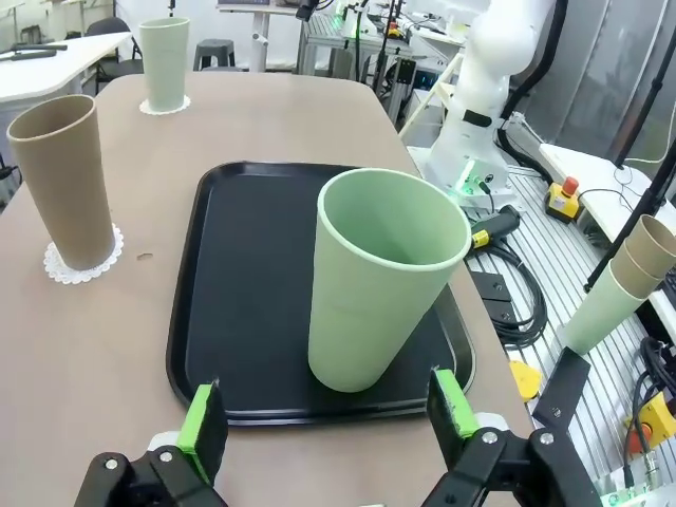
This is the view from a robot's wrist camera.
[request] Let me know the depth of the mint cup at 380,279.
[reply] 0.190 m.
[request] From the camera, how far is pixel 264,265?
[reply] 0.388 m.
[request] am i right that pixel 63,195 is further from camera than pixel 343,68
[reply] No.
